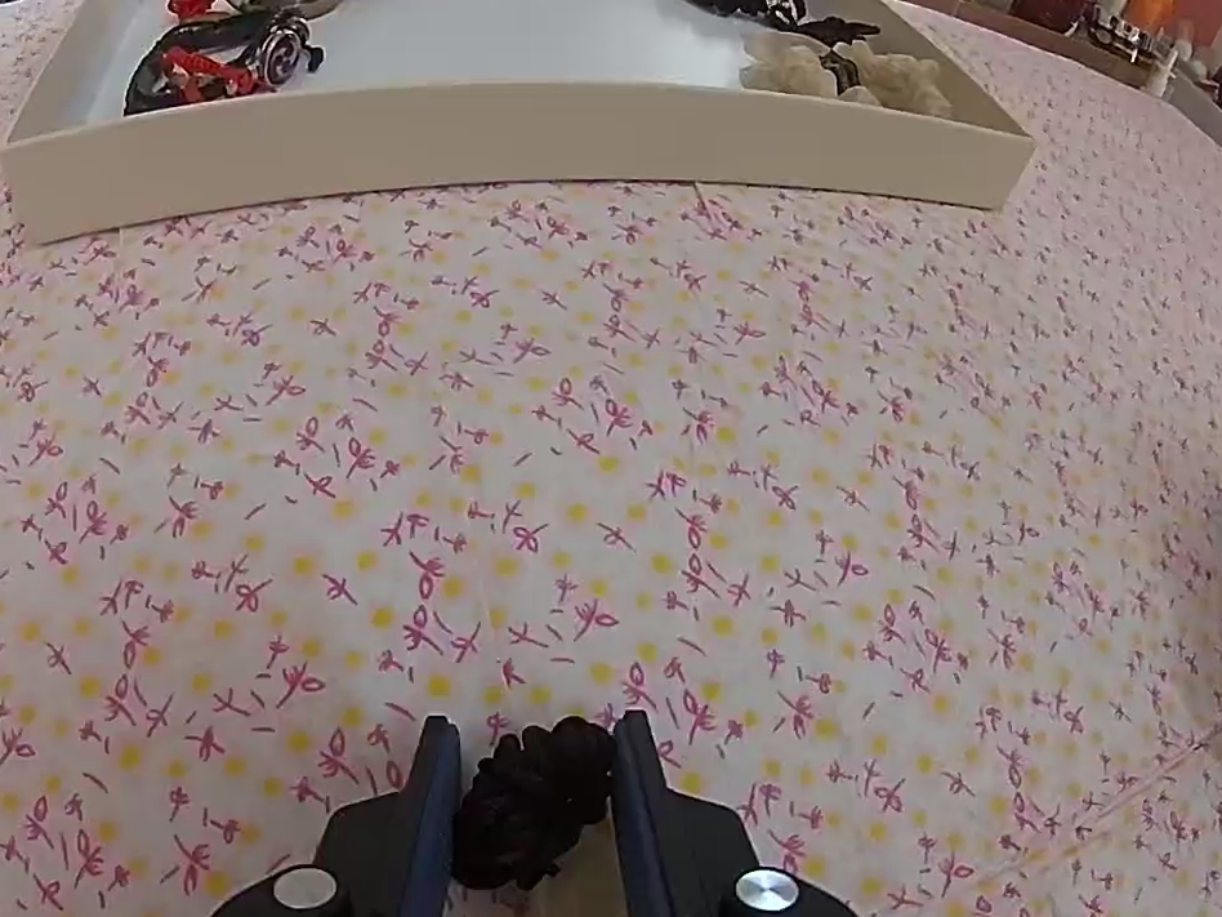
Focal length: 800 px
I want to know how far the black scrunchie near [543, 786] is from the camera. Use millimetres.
~112 mm

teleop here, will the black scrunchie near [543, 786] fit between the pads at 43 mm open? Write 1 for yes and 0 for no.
1

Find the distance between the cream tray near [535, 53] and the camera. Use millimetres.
~252 mm

